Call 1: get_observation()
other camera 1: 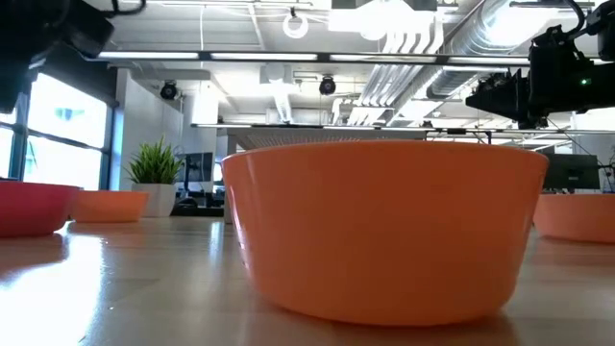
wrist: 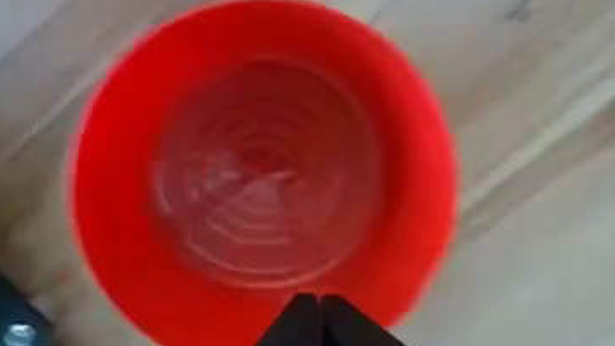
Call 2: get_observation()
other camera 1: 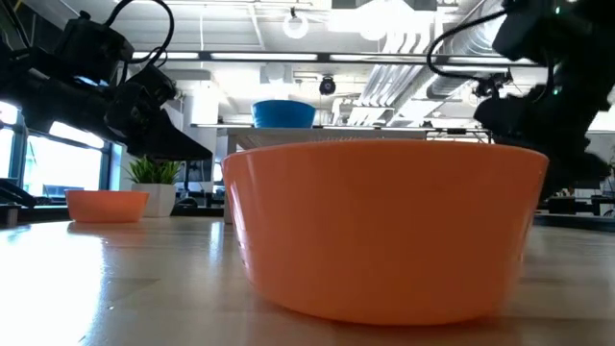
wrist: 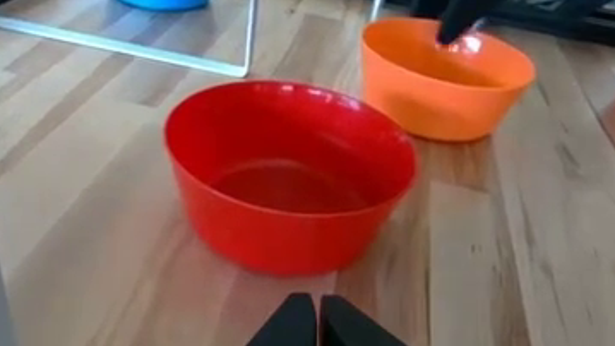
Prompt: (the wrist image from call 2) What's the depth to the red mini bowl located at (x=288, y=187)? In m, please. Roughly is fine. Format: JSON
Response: {"answer_m": 0.31}

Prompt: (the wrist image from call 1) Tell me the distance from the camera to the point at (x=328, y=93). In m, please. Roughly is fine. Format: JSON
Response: {"answer_m": 0.21}

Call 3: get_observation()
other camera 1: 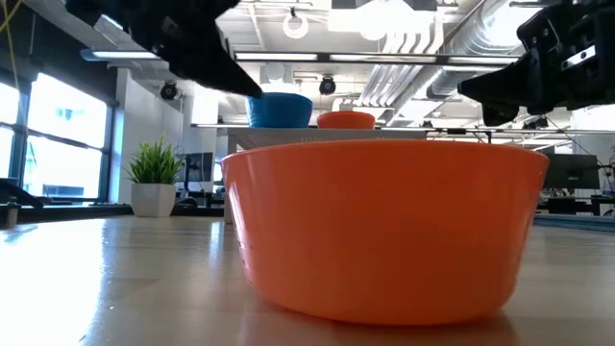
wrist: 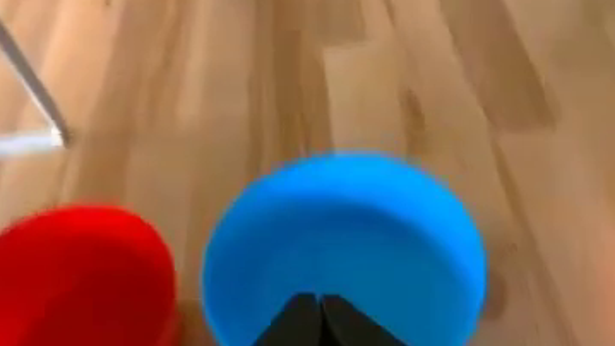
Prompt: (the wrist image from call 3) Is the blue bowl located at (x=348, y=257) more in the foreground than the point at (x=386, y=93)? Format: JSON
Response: {"answer": true}

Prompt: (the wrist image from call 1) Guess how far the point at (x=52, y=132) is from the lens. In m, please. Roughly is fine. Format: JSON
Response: {"answer_m": 0.21}

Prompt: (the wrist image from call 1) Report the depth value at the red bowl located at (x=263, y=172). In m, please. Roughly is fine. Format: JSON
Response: {"answer_m": 0.21}

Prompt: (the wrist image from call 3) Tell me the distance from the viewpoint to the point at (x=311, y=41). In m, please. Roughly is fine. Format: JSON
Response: {"answer_m": 0.42}

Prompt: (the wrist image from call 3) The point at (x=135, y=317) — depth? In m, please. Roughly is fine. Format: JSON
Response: {"answer_m": 0.28}

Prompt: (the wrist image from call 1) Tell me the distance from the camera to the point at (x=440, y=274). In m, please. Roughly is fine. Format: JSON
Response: {"answer_m": 0.23}

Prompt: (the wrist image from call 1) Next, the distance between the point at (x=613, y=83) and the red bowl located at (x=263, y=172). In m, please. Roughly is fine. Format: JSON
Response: {"answer_m": 0.14}

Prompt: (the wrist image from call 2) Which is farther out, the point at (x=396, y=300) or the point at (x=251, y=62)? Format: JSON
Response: {"answer": "point at (x=251, y=62)"}

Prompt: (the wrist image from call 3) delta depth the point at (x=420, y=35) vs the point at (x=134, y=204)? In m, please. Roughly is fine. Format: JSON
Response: {"answer_m": 0.07}

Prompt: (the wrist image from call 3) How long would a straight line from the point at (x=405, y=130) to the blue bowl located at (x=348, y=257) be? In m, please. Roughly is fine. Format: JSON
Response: {"answer_m": 0.11}

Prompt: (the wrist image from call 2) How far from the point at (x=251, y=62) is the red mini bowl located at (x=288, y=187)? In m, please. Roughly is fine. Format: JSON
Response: {"answer_m": 0.16}

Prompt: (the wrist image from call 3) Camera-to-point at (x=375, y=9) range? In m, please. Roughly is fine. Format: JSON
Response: {"answer_m": 0.43}

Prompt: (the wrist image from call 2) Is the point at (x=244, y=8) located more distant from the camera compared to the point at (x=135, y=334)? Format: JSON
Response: {"answer": true}

